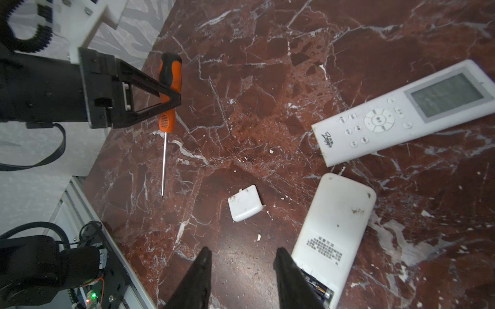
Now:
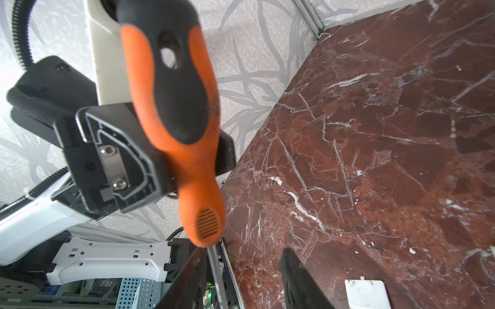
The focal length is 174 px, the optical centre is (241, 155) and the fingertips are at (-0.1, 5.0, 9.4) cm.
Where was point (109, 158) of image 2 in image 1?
out of view
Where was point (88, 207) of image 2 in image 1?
out of view
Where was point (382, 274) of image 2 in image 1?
[253, 180]
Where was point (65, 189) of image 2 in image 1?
out of view
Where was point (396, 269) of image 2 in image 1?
[262, 170]
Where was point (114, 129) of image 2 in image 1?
out of view
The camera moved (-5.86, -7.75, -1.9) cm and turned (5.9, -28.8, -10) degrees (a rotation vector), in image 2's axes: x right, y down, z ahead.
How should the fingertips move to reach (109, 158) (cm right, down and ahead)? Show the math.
Match in image 1: out of view, so can't triangulate
Depth by eye ≈ 10.5 cm
Right of the camera = (x - centre x) · depth / focal length = (109 - 241) · 10.5 / 174 = -8.0 cm
Down from the camera = (y - centre y) · depth / focal length = (158 - 155) · 10.5 / 174 = 0.2 cm
From the fingertips = (right, down, depth) - fingertips = (-8.0, 0.2, 10.5) - (-0.1, 5.0, 9.4) = (-7.9, -4.8, 1.1) cm
Between the fingers? no
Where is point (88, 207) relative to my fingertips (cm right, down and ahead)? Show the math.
Match in image 1: out of view, so can't triangulate
Depth by eye ≈ 11.9 cm
Right of the camera ≈ -10.4 cm
Down from the camera ≈ 3.3 cm
From the fingertips = (right, down, depth) - fingertips = (-10.4, 3.3, 11.9) - (-0.1, 5.0, 9.4) = (-10.3, -1.7, 2.5) cm
Between the fingers? no
